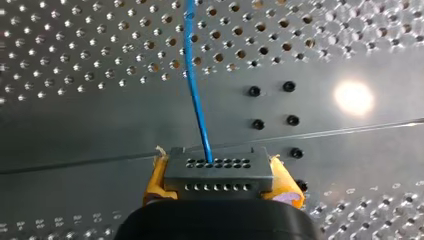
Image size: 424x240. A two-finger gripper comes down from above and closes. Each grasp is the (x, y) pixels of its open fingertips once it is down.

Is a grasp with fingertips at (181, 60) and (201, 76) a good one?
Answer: No

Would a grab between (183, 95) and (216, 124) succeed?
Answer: Yes

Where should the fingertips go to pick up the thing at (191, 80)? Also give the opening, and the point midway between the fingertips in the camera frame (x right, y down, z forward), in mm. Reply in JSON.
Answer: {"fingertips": [[174, 46], [209, 132]], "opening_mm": 73, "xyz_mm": [-17, -31, 239]}

